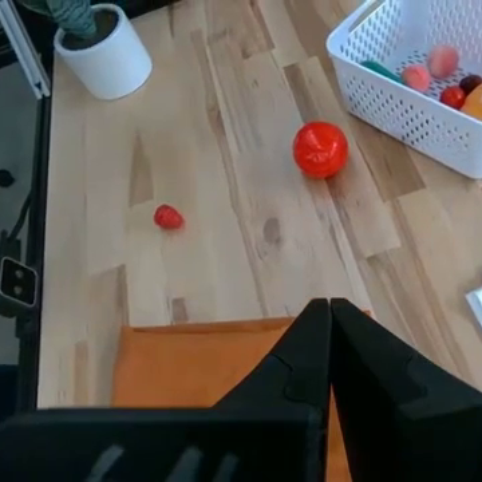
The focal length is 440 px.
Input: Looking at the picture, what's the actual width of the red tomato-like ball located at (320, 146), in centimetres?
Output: 5.2 centimetres.
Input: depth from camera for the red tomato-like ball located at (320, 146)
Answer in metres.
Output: 0.415 metres.
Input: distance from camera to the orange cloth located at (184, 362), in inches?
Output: 14.6 inches.
